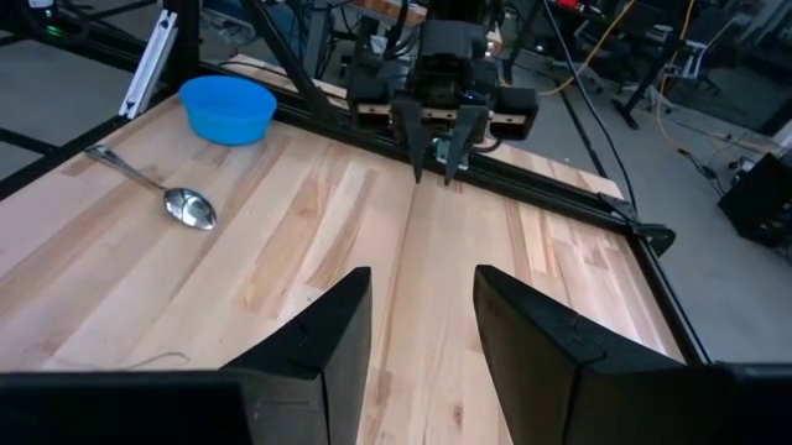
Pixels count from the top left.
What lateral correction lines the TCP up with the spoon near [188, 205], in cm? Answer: left: 22.3 cm
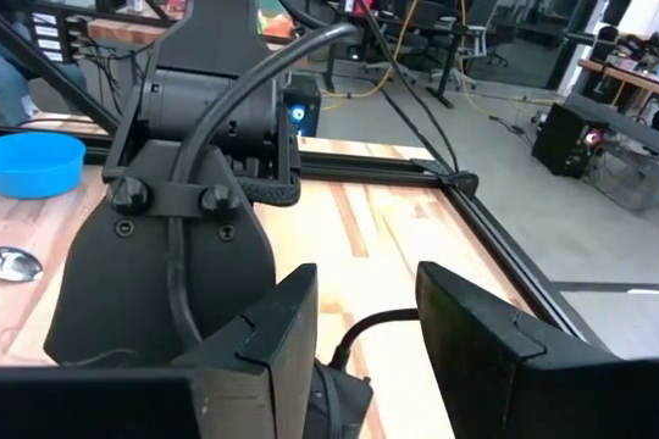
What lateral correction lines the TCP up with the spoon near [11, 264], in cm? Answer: left: 34.3 cm
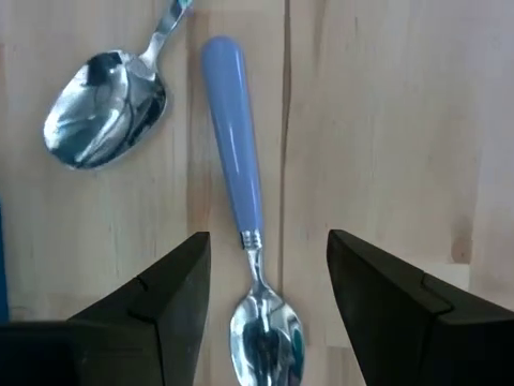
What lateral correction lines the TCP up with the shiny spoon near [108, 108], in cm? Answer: left: 6.7 cm
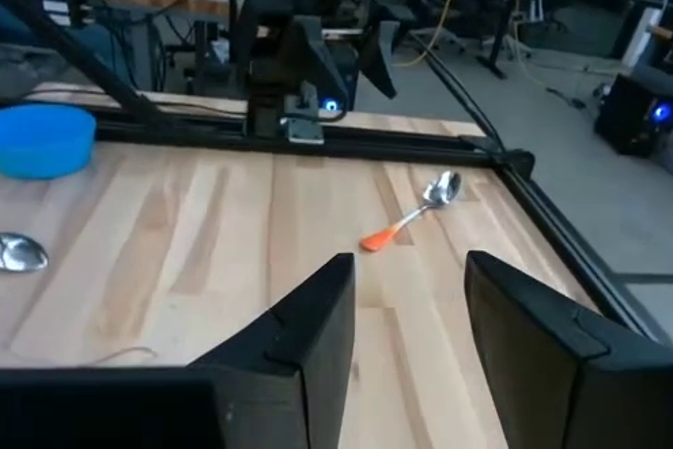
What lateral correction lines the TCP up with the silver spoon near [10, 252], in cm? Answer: left: 34.2 cm
